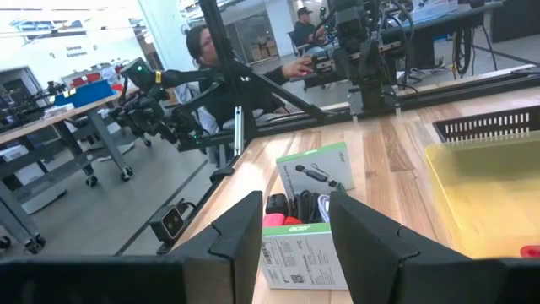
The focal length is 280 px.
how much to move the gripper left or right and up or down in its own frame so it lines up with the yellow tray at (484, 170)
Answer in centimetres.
29.1 right; 10.0 down
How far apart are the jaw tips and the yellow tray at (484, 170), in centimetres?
39.9
